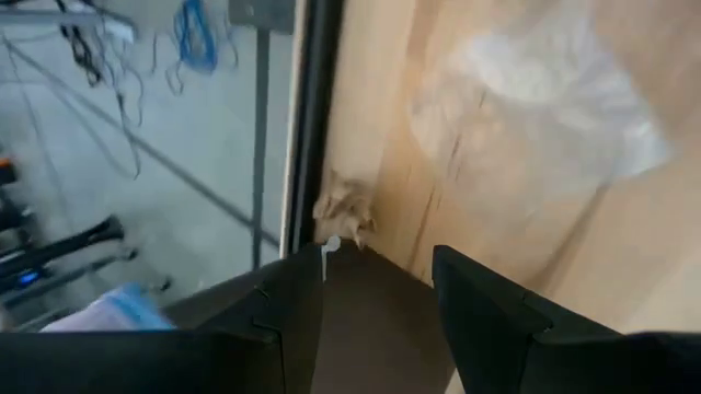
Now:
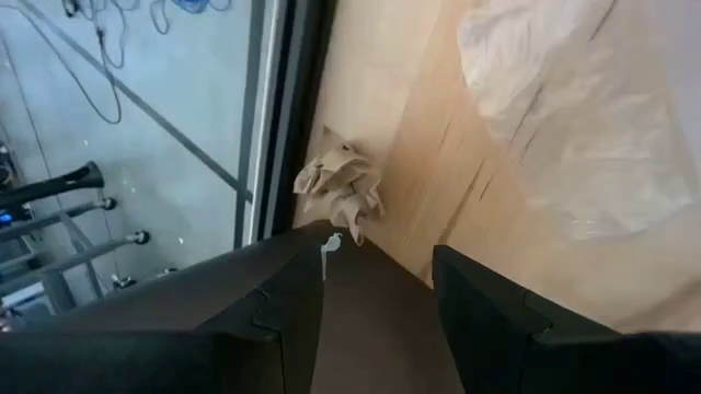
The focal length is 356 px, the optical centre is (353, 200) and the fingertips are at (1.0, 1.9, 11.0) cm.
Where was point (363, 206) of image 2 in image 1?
[361, 221]
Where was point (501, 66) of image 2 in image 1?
[432, 128]
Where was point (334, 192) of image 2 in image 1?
[341, 214]
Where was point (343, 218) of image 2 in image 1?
[348, 231]
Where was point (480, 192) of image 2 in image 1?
[435, 206]
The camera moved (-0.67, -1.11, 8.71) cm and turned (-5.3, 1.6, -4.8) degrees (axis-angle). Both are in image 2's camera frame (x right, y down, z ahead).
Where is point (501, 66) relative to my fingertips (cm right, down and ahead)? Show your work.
Match in image 1: (432, 128)
Lens distortion: small
Without the rotation = (432, 128) rotated by (5.3, -1.6, 4.8) degrees = (431, 100)
Shift in x = 431 - 501 = -70 px
Pixels from centre = 431 - 353 = 78 px
Depth = (focal length * move right - pixels from centre * move ahead) / shift = (356 * (-0.67) - 78 * 8.71) / (-70) = (-238.52 - 679.38) / (-70) = -917.9 / (-70) = 13.1 cm
Right of the camera = (x - centre x) * depth / focal length = (501 - 353) * 13.1 / 356 = 5.4 cm
Down from the camera = (y - centre y) * depth / focal length = (66 - 200) * 13.1 / 356 = -4.9 cm
From the fingertips = (right, down, depth) - fingertips = (5.4, -4.9, 13.1) - (1.0, 1.9, 11.0) = (4.4, -6.8, 2.1) cm
Is that point where the fingertips would close? no
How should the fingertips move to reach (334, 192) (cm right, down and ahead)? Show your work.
Match in image 1: (341, 214)
Lens distortion: small
Without the rotation = (341, 214) rotated by (5.3, -1.6, 4.8) degrees = (331, 180)
Shift in y = 180 - 192 = -12 px
Pixels from centre = 180 - 200 = -20 px
Depth = (focal length * move down - pixels from centre * move ahead) / shift = (356 * (-1.11) - (-20) * 8.71) / (-12) = (-395.16 - (-174.2)) / (-12) = -220.96 / (-12) = 18.4 cm
Right of the camera = (x - centre x) * depth / focal length = (334 - 353) * 18.4 / 356 = -1.0 cm
Down from the camera = (y - centre y) * depth / focal length = (192 - 200) * 18.4 / 356 = -0.4 cm
From the fingertips = (right, down, depth) - fingertips = (-1.0, -0.4, 18.4) - (1.0, 1.9, 11.0) = (-2.0, -2.3, 7.4) cm
Is that point where the fingertips would close? no
